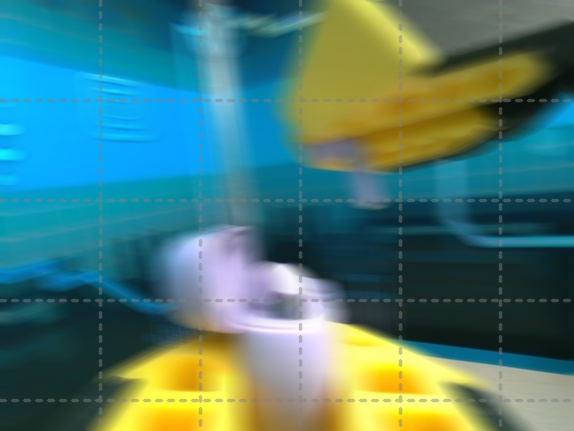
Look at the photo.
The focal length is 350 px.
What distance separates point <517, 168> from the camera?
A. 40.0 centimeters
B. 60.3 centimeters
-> B. 60.3 centimeters
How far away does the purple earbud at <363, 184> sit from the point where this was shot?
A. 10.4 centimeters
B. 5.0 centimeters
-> A. 10.4 centimeters
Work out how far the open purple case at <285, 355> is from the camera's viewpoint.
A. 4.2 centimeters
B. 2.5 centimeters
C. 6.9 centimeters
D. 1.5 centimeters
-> C. 6.9 centimeters
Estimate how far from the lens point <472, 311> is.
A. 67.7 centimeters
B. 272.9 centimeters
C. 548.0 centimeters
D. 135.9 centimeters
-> A. 67.7 centimeters
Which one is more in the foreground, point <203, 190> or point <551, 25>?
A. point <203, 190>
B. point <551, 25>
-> B. point <551, 25>
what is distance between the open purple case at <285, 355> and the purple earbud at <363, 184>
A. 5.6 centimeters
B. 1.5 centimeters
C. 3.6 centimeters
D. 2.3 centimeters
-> A. 5.6 centimeters
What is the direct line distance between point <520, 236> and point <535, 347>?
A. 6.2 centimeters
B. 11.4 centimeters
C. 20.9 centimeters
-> C. 20.9 centimeters
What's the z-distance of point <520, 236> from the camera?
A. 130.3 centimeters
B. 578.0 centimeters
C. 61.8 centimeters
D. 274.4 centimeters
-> C. 61.8 centimeters
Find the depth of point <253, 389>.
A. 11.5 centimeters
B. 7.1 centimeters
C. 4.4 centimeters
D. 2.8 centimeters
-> B. 7.1 centimeters
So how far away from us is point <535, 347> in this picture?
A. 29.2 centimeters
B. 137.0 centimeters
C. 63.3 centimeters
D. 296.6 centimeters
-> C. 63.3 centimeters
